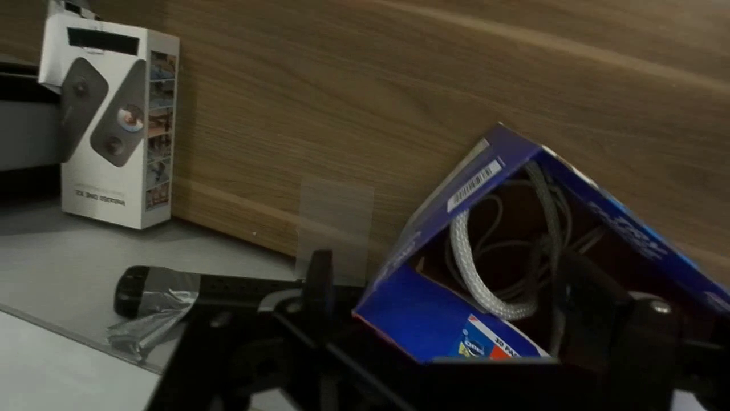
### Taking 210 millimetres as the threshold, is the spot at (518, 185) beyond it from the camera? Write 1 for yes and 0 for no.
1

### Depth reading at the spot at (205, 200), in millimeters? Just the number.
552

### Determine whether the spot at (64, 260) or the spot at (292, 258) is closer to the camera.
spot at (64, 260)

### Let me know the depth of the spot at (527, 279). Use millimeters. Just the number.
486

